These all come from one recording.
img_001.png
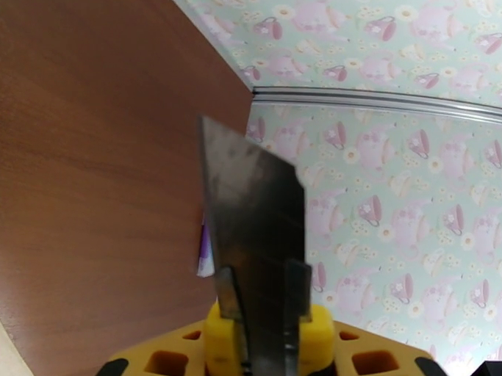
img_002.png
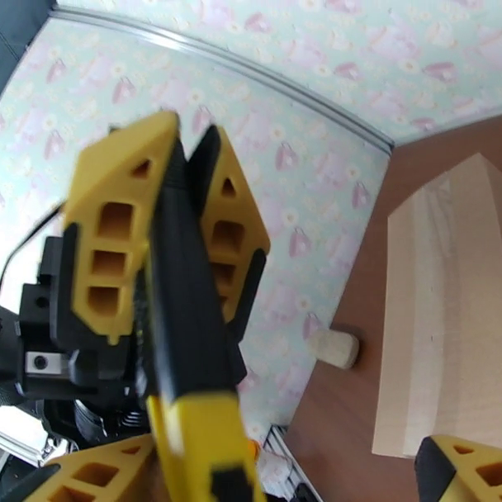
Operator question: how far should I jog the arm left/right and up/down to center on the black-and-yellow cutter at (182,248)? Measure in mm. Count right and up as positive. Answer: -29, +56
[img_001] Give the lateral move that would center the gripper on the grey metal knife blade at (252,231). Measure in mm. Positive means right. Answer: -7
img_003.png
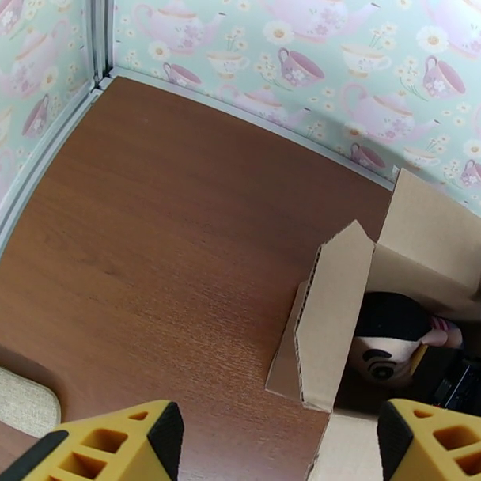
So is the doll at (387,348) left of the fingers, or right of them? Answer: right
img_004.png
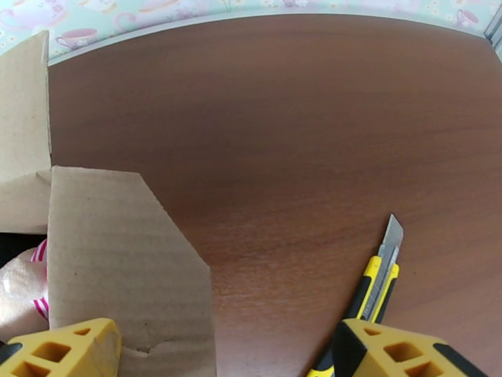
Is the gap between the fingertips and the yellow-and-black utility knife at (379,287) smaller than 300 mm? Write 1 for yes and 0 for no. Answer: 1
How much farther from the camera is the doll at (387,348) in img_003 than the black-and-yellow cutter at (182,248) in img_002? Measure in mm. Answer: 225
